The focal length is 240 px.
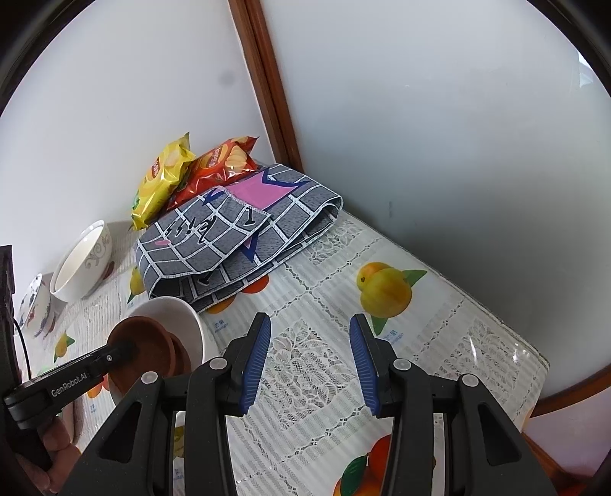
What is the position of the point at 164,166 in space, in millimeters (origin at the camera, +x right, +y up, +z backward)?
(-252, 162, -327)

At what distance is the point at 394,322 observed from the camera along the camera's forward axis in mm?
198

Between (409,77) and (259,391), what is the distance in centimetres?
38.5

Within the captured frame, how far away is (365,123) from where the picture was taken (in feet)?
1.084

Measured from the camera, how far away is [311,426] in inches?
5.92

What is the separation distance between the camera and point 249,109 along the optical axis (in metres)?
0.474

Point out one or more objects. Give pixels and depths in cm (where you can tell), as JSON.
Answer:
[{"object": "patterned bowl", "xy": [36, 305]}, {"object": "white bowl", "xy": [168, 311], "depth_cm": 18.7}, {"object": "brown dish", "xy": [141, 347], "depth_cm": 15.1}]

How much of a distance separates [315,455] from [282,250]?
0.207 metres

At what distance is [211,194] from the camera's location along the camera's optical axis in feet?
1.019

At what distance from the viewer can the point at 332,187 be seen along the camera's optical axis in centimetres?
52.3

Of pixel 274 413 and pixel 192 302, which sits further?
pixel 192 302

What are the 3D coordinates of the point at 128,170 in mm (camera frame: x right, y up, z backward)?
(-399, 196, -376)

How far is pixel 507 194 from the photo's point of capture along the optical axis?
0.200 meters

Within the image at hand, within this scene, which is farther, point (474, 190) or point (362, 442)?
point (474, 190)

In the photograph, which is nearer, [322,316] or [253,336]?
[253,336]

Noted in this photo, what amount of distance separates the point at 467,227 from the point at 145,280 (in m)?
0.419

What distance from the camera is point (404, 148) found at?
30.3cm

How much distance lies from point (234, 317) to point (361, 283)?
13.5cm
